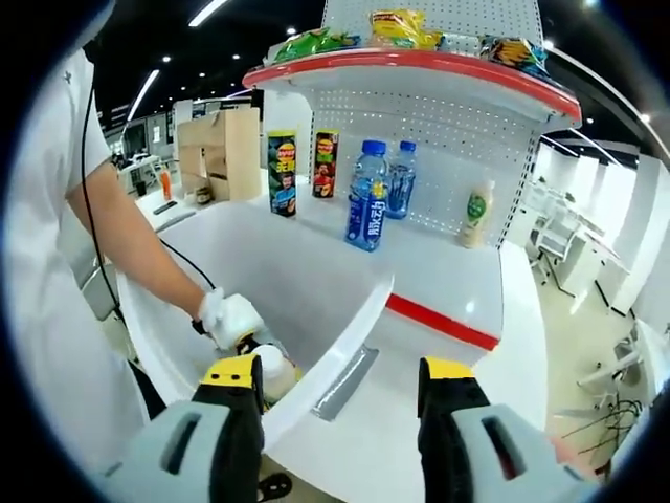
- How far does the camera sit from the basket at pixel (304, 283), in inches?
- 15.1 inches
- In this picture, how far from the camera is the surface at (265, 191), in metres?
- 1.152 metres
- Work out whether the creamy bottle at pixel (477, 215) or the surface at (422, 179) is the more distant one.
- the surface at (422, 179)
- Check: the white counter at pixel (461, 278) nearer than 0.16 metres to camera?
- no
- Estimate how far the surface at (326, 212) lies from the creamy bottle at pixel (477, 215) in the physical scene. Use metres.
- 0.382 metres
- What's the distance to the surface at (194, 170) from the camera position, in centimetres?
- 106.5 centimetres
